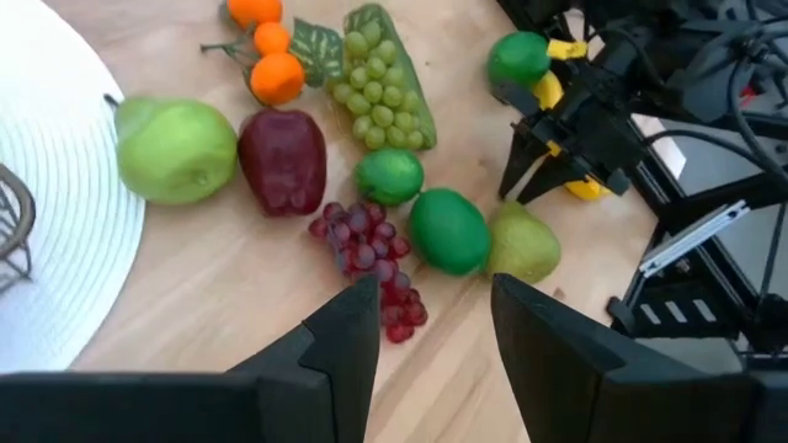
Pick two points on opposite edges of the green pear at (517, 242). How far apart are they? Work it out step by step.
Physical size ≈ 6.3 cm
Edge pixels: (492, 240), (559, 246)
Size in pixels = √((559 - 492)² + (246 - 240)²) = 67 px
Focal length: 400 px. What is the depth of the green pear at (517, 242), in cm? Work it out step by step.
Distance = focal length × physical size / size in pixels = 400 × 6.3 / 67 = 37.6 cm
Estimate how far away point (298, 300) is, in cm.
31.8
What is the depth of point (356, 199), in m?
0.365
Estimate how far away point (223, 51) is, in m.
0.345
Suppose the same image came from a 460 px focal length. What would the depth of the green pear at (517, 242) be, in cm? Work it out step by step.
Distance = focal length × physical size / size in pixels = 460 × 6.3 / 67 = 43.3 cm
